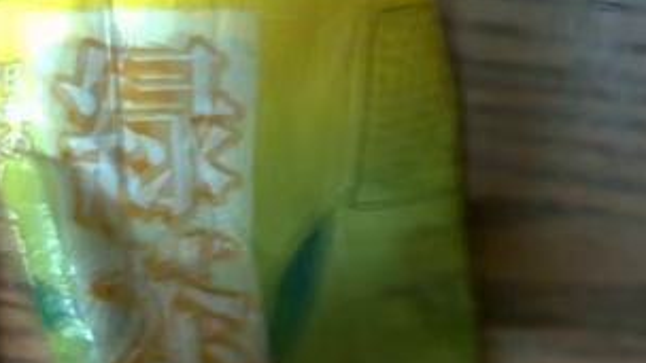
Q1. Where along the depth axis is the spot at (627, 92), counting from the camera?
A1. 10.9 cm

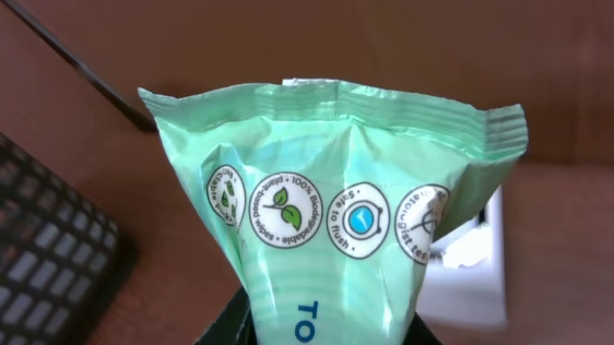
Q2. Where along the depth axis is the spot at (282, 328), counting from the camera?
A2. 6.9 cm

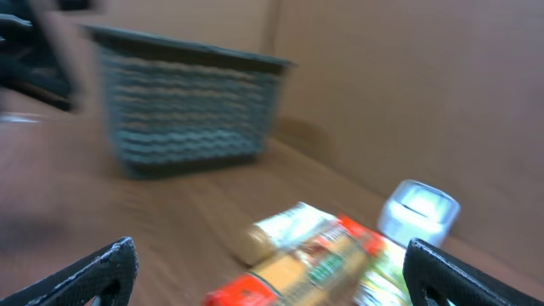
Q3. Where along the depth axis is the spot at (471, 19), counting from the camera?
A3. 53.7 cm

